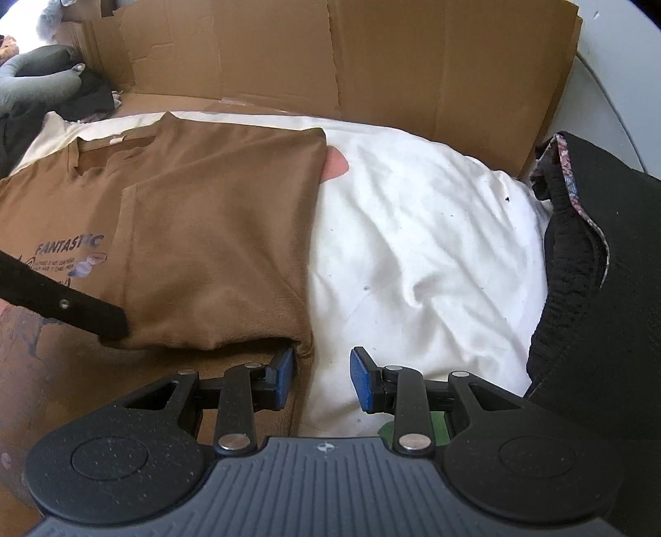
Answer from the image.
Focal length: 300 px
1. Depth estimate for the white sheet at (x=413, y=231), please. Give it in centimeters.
22.5
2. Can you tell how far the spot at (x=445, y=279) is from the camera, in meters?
0.202
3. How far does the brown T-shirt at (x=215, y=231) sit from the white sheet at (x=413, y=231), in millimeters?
151
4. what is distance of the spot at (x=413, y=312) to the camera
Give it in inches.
7.5
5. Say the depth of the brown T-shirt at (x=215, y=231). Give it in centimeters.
22.3
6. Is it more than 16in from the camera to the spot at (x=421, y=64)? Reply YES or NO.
NO
